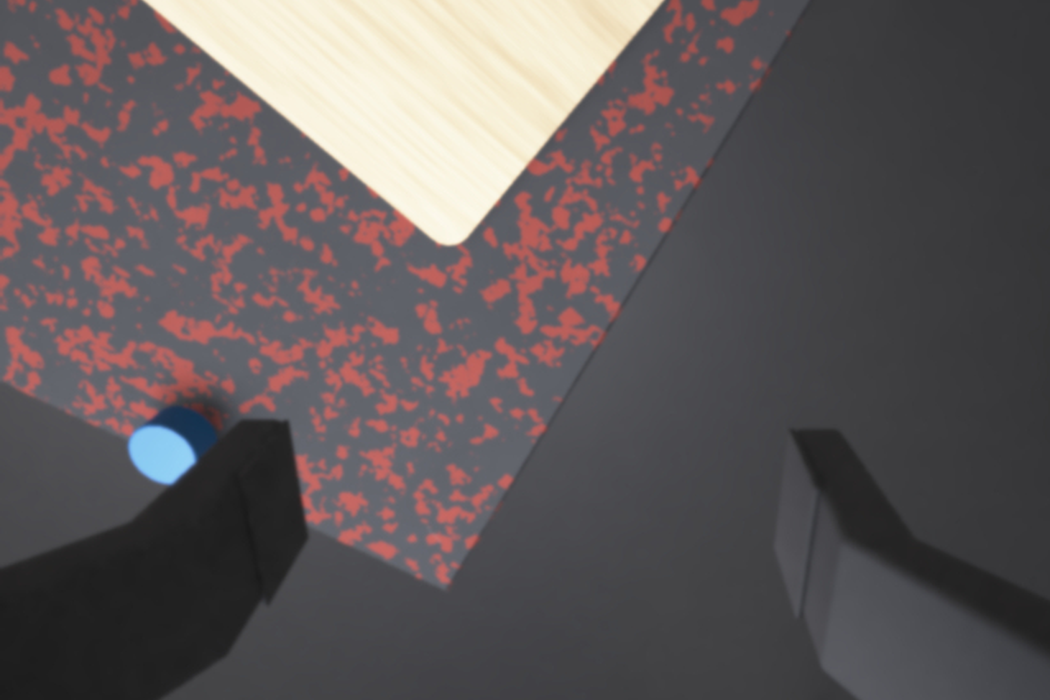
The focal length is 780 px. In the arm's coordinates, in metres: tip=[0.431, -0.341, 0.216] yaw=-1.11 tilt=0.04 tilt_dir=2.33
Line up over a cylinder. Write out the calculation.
Cylinder: at (171, 442)
Spot straight below the gripper: (608, 176)
Error right in the picture ≈ -0.217 m
Error up in the picture ≈ -0.133 m
Picture right, in the arm's axes = (cos(yaw), sin(yaw)) = (cos(-1.11), sin(-1.11)) = (0.445, -0.896)
Picture up, in the arm's axes = (-sin(yaw), cos(yaw)) = (0.896, 0.445)
Move = error right × picture right + error up × picture up = -0.217 × (0.445, -0.896) + (-0.133) × (0.896, 0.445) = (-0.216, 0.135) m
Goal = tip + move = (0.431, -0.341) + (-0.216, 0.135) = (0.215, -0.206) m
Distance to move = √((-0.216)² + 0.135²) = 0.255 m
Lined up before moving (within 0.02 m)? 0.255 ≥ 0.02, so no
